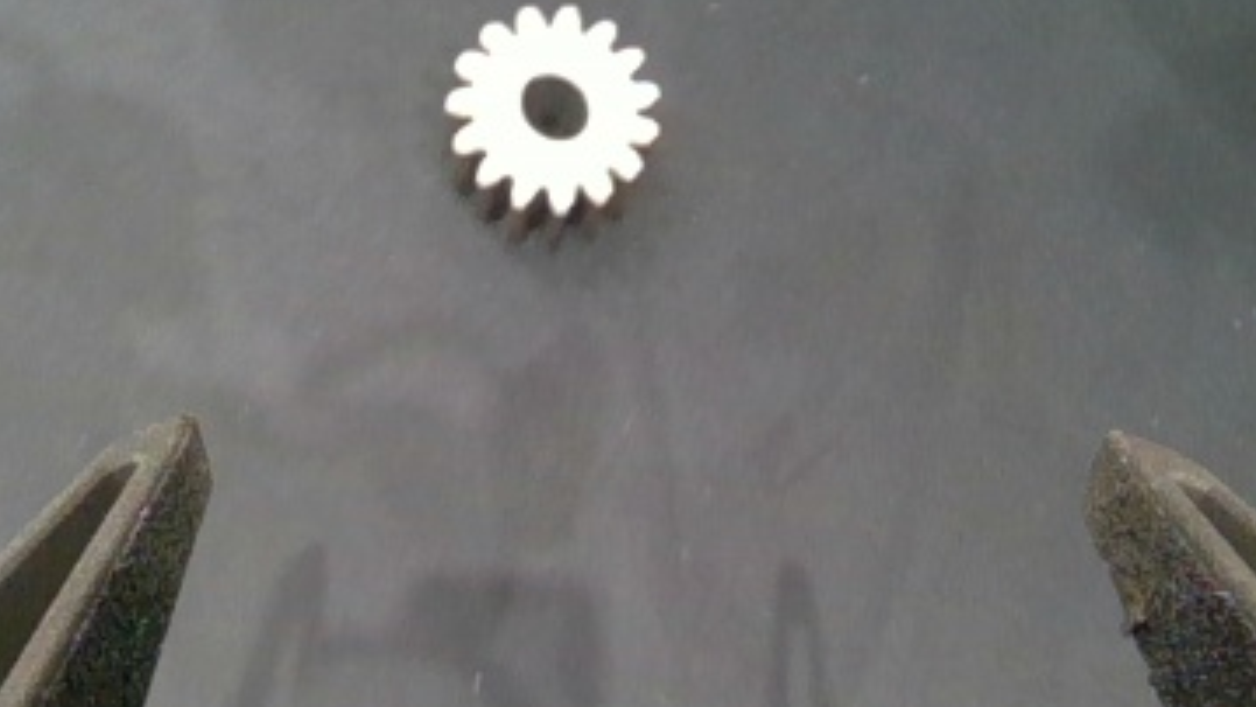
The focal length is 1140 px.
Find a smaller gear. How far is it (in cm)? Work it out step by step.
Location: (547, 103)
Edge pixels: (514, 27), (595, 209)
Size in pixels = sqrt((595 - 514)^2 + (209 - 27)^2) = 199 px
Physical size: about 4.1 cm
Depth = focal length * physical size / size in pixels = 1140 * 4.1 / 199 = 23.5 cm
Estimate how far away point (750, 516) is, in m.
0.257
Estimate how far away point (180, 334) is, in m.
0.243
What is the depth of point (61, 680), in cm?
8.7
